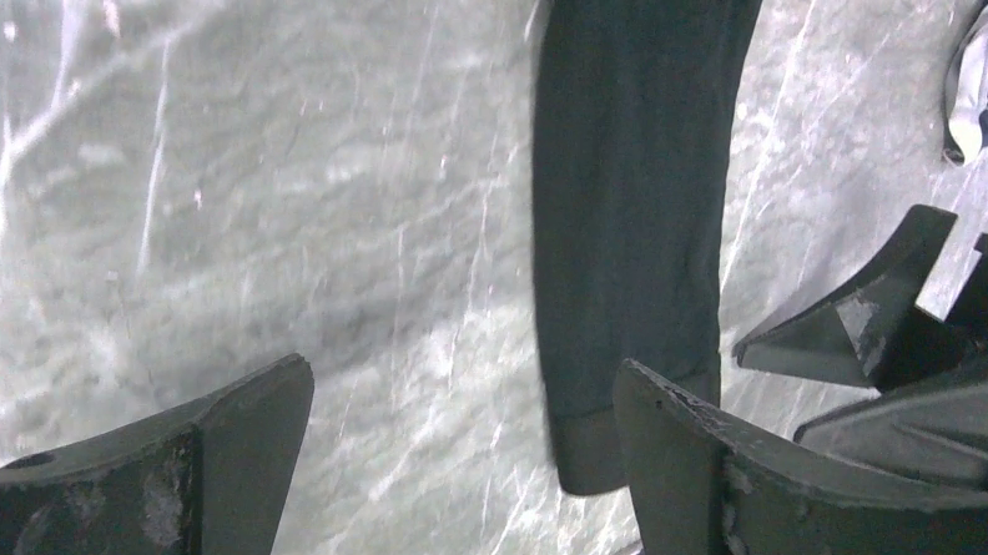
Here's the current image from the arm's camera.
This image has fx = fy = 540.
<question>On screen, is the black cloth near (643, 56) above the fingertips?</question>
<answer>yes</answer>
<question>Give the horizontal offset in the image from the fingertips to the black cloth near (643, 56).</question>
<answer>0.067 m right</answer>
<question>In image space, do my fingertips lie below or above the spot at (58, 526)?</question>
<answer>above</answer>
